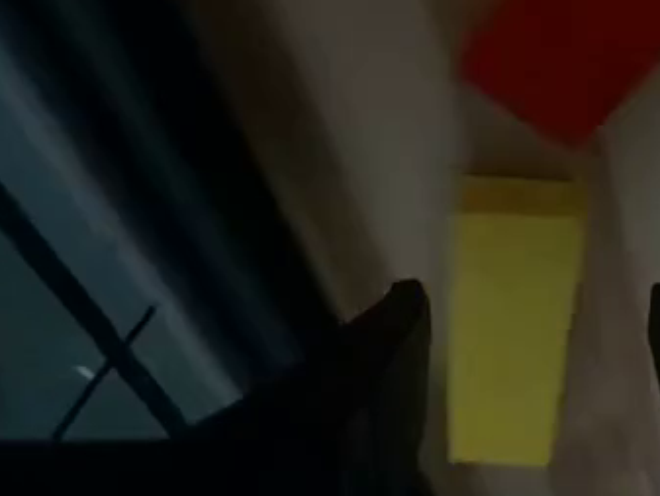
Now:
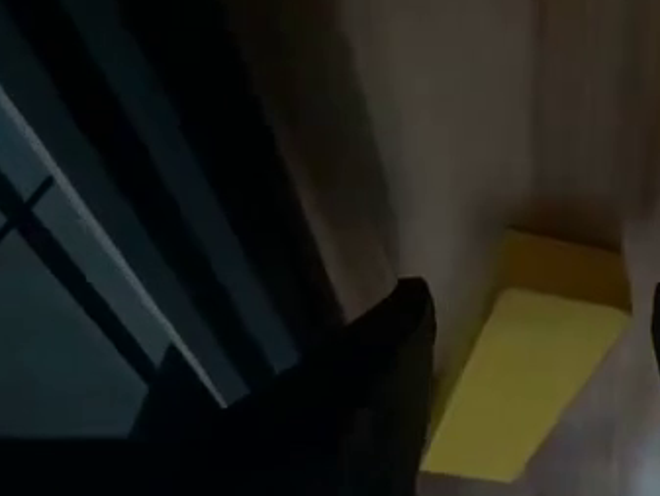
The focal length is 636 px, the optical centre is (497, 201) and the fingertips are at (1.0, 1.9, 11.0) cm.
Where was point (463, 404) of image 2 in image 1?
[464, 362]
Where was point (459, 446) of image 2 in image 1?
[480, 424]
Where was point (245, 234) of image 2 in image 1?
[228, 210]
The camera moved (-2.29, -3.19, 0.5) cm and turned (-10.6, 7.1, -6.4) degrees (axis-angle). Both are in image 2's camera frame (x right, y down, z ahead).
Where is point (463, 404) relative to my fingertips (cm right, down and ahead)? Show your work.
In image 1: (464, 362)
Lens distortion: small
Corrected for the turn = (464, 362) rotated by (10.6, -7.1, 6.4) degrees = (375, 234)
Disparity in y = 234 - 404 = -170 px
Pixels from centre = 234 - 201 = 33 px
Depth = (focal length * move down - pixels from centre * move ahead) / disparity = (636 * (-3.19) - 33 * 0.5) / (-170) = (-2028.84 - 16.5) / (-170) = -2045.34 / (-170) = 12.0 cm
Right of the camera = (x - centre x) * depth / focal length = (463 - 497) * 12.0 / 636 = -0.6 cm
Down from the camera = (y - centre y) * depth / focal length = (404 - 201) * 12.0 / 636 = 3.8 cm
Offset = (right, down, depth) - fingertips = (-0.6, 3.8, 12.0) - (1.0, 1.9, 11.0) = (-1.6, 1.9, 1.0) cm
Would closing now pinch that exact spot? no
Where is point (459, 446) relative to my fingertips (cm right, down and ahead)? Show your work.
In image 1: (480, 424)
Lens distortion: small
Corrected for the turn = (480, 424) rotated by (10.6, -7.1, 6.4) degrees = (385, 293)
Disparity in y = 293 - 446 = -153 px
Pixels from centre = 293 - 201 = 92 px
Depth = (focal length * move down - pixels from centre * move ahead) / disparity = (636 * (-3.19) - 92 * 0.5) / (-153) = (-2028.84 - 46) / (-153) = -2074.84 / (-153) = 13.6 cm
Right of the camera = (x - centre x) * depth / focal length = (459 - 497) * 13.6 / 636 = -0.8 cm
Down from the camera = (y - centre y) * depth / focal length = (446 - 201) * 13.6 / 636 = 5.2 cm
Offset = (right, down, depth) - fingertips = (-0.8, 5.2, 13.6) - (1.0, 1.9, 11.0) = (-1.8, 3.3, 2.6) cm
Would closing now pinch that exact spot? no
